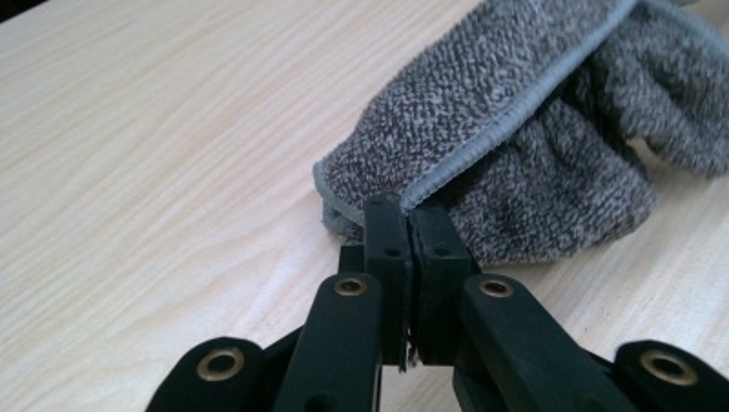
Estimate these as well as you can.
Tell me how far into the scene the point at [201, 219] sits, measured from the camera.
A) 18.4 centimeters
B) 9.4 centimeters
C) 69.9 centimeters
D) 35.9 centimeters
A) 18.4 centimeters

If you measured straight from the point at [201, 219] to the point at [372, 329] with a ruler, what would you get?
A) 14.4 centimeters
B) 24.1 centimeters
A) 14.4 centimeters

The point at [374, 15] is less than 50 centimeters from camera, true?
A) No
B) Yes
B) Yes

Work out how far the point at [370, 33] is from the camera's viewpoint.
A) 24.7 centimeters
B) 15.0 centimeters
A) 24.7 centimeters

